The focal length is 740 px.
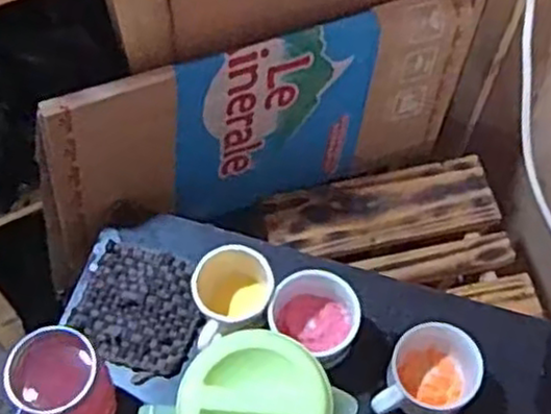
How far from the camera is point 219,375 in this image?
1.770 ft

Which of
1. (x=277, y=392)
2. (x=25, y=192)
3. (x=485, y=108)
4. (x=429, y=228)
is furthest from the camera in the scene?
(x=485, y=108)

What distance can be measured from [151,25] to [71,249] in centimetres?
27.8

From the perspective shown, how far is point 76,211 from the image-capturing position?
2.685 feet

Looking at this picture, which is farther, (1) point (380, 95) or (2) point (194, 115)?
(1) point (380, 95)

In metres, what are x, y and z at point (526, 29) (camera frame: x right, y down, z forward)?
(0.288, -0.203, 0.856)

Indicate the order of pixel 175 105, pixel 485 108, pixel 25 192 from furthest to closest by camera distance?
pixel 485 108, pixel 25 192, pixel 175 105

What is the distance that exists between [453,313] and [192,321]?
0.279 meters

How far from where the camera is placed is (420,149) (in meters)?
1.064

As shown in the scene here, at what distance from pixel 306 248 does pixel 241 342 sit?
1.302ft

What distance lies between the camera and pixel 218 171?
893 mm

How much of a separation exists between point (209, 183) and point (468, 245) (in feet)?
1.114

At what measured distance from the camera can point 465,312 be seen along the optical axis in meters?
0.804

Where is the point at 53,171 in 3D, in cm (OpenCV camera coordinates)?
(-22.4, -3.6, 75.2)

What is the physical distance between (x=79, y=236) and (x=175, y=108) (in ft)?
0.621

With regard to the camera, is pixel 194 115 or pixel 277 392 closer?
pixel 277 392

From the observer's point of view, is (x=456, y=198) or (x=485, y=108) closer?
(x=456, y=198)

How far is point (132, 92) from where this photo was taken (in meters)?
0.741

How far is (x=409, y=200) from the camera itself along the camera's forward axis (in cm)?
96.2

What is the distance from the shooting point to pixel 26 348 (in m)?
0.642

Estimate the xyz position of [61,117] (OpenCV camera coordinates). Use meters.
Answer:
(-0.203, -0.085, 0.709)

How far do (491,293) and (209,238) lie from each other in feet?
1.175

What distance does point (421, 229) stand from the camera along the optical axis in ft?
3.142
